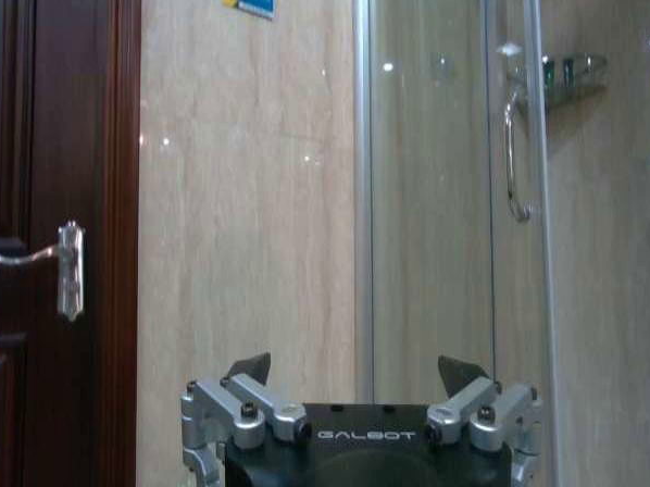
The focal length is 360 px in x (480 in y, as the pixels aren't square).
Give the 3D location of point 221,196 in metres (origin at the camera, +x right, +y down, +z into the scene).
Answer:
(-0.229, -0.079, 0.790)

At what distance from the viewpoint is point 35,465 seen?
0.71 m

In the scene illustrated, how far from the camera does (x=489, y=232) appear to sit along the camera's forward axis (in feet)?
1.97

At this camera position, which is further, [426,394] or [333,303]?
[333,303]

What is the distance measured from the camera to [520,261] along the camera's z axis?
56.9 centimetres

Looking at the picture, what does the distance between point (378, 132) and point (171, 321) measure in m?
0.61

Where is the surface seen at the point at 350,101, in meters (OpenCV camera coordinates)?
(0.070, -0.285, 0.943)

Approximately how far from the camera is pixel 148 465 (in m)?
0.71

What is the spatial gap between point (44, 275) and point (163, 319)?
0.805 feet

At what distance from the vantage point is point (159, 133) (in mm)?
743

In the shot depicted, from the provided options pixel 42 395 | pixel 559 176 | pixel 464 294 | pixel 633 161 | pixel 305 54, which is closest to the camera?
pixel 464 294

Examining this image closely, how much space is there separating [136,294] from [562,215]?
4.547 ft

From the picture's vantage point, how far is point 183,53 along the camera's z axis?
0.77 meters

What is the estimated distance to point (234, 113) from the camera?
0.81 metres

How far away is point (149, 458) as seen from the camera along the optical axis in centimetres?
71.0

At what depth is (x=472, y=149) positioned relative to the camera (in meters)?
0.65

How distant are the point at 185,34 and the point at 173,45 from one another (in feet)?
0.11

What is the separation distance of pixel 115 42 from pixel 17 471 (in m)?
0.65

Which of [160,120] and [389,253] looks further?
[389,253]

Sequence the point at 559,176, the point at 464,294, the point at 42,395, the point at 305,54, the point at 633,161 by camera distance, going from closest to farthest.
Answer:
the point at 464,294 → the point at 42,395 → the point at 305,54 → the point at 633,161 → the point at 559,176

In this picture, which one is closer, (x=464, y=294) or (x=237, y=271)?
(x=464, y=294)

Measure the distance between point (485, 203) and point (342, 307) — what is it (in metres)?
0.42

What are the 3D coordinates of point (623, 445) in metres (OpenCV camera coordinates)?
(0.942, 0.478, 1.064)
